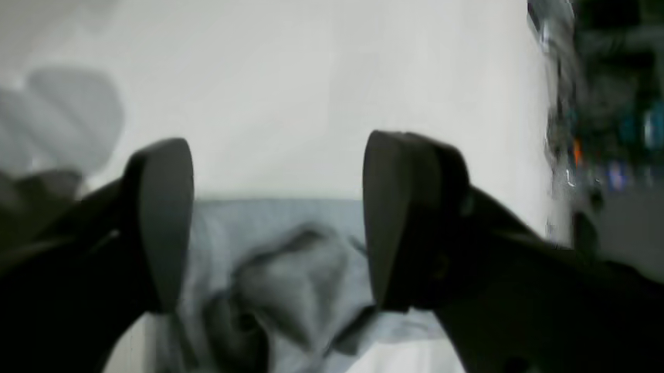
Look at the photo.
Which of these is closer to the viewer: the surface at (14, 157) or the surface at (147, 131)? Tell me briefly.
The surface at (14, 157).
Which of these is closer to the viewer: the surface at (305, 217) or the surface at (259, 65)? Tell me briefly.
The surface at (259, 65).
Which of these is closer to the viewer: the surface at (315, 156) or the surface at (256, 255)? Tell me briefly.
The surface at (256, 255).
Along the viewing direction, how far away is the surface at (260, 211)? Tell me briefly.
Somewhere near 26.3 cm.
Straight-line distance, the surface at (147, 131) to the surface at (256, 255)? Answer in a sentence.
That's roughly 10.3 cm.
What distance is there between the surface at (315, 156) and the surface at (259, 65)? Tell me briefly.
Around 8.0 cm, point to point.
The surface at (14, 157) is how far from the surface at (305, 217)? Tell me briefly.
Around 18.1 cm, point to point.
